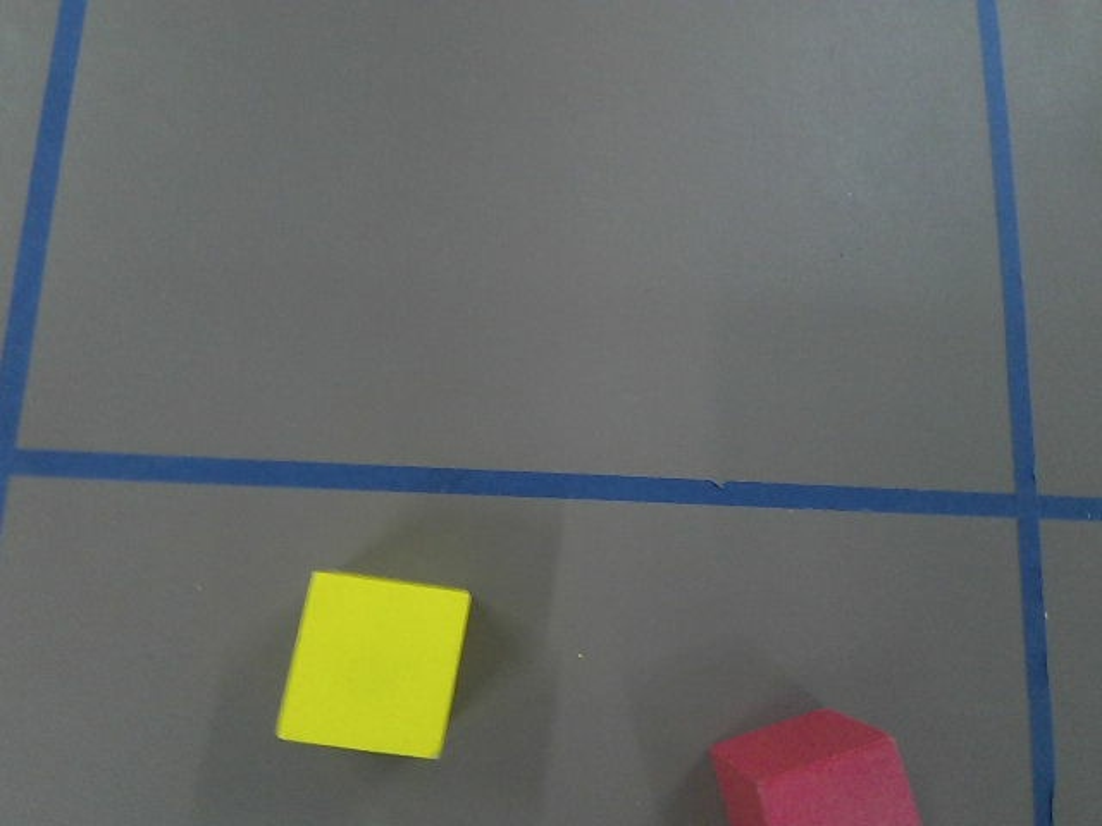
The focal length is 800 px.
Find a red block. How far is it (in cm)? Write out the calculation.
Pixel: (820, 766)
Edges: (715, 767), (903, 767)
Size in pixels = 903 - 715 = 188 px
Actual size ≈ 6.3 cm
Depth = focal length · actual size / size in pixels = 800 · 6.3 / 188 = 26.8 cm
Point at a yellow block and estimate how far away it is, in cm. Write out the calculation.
Pixel: (381, 641)
Edges: (358, 747), (389, 580)
Size in pixels = √((389 - 358)² + (747 - 580)²) = 170 px
Actual size ≈ 4.9 cm
Depth = focal length · actual size / size in pixels = 800 · 4.9 / 170 = 23.1 cm
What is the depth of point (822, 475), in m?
0.32
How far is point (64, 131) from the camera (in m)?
0.30
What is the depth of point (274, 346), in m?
0.30
